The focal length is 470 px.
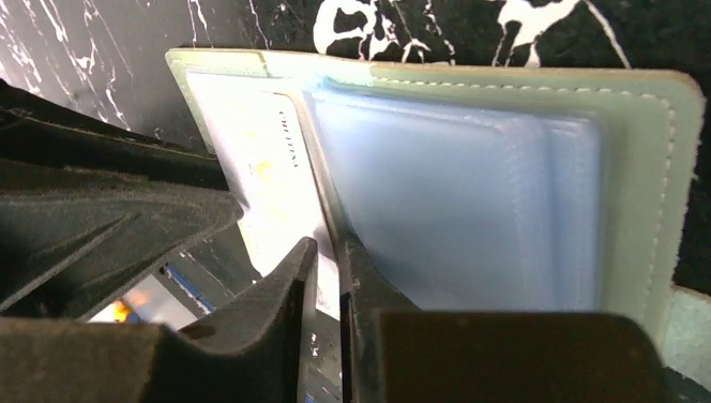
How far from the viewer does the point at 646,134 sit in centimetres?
7.3

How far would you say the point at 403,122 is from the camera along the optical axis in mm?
105

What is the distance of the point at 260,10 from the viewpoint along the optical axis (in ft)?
0.40

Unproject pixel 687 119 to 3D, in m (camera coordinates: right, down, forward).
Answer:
(0.049, -0.012, 0.069)

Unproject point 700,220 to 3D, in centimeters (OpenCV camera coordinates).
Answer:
(5.6, 0.3, 7.6)

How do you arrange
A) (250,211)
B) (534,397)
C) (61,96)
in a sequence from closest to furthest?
(534,397), (250,211), (61,96)

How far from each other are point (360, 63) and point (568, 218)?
0.06 m

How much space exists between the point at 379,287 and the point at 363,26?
0.185 ft

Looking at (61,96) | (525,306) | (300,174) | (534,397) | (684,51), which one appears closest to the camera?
(534,397)

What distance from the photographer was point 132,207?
0.15 m

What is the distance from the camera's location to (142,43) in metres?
0.18

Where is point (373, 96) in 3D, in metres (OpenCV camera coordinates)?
(0.004, -0.024, 0.107)

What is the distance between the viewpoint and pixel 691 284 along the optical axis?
83 mm

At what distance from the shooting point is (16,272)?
142 mm

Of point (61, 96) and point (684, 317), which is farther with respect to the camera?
point (61, 96)

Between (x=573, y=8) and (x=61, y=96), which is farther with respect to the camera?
(x=61, y=96)

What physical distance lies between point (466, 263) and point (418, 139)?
0.03 meters

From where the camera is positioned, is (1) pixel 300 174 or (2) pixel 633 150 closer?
(2) pixel 633 150

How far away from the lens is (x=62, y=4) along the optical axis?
217mm

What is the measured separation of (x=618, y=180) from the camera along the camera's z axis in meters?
0.08

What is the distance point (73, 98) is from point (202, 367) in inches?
12.35

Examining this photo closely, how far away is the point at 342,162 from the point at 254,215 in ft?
0.22
